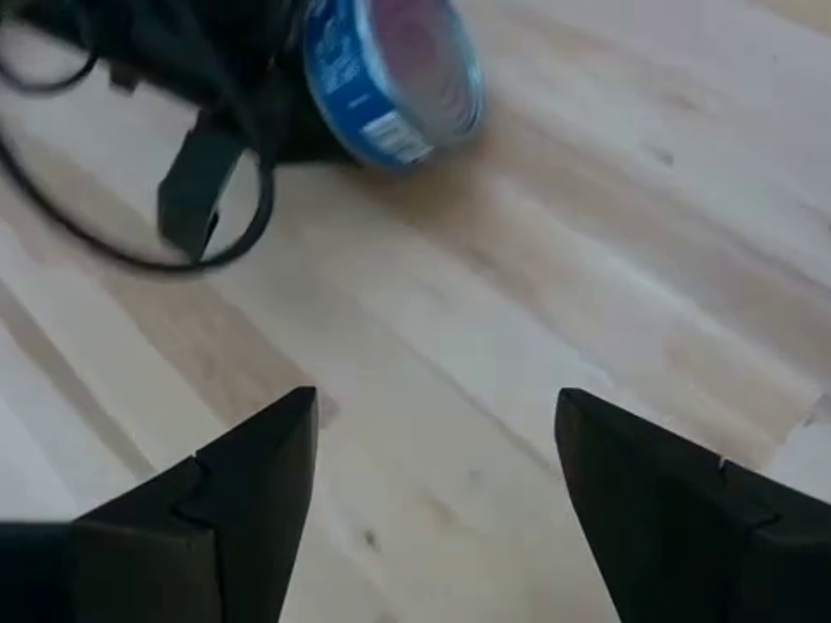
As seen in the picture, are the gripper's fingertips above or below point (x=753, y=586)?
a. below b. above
b
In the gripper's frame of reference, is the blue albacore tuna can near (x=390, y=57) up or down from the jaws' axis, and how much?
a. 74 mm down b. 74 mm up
b
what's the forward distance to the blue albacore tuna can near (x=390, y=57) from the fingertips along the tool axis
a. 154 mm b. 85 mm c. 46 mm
a
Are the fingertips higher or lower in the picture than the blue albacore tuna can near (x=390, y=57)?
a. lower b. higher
a
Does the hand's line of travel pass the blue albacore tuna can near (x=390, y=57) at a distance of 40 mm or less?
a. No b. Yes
a
